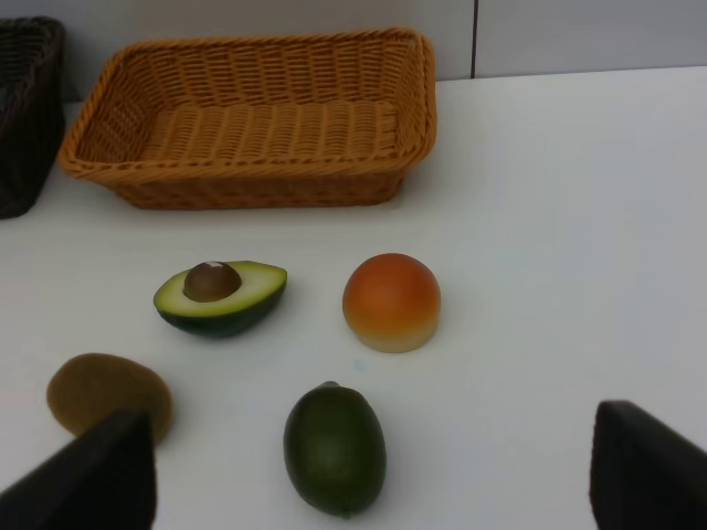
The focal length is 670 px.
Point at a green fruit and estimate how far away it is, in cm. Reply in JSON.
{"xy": [336, 447], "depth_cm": 35.1}
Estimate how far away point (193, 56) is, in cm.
64.3
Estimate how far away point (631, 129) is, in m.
0.61
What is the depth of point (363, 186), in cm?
53.1
